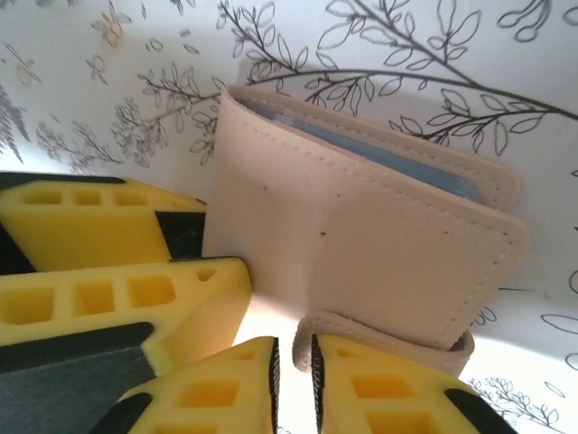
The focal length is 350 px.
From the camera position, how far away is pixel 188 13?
9.9 cm

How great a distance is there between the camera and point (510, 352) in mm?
93

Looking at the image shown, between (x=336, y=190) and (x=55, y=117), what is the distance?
13.8cm

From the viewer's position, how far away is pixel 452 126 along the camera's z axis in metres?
0.078

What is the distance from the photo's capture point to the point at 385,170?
7.2cm

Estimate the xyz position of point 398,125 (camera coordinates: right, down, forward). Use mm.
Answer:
(25, -22, 84)

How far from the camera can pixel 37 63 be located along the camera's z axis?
0.463ft

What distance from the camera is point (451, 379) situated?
0.215 ft

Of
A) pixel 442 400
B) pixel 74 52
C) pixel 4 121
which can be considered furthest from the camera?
pixel 4 121

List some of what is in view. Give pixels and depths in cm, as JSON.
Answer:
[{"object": "strap", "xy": [388, 337], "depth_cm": 8.7}]

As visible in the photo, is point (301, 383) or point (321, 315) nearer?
point (321, 315)

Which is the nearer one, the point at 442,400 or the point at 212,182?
the point at 442,400

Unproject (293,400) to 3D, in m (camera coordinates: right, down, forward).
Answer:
(0.001, 0.074, 0.141)

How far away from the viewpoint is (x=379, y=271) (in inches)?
3.18

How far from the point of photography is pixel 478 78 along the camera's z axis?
0.237 feet

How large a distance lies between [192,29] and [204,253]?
6.7 cm

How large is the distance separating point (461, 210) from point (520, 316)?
0.041 meters
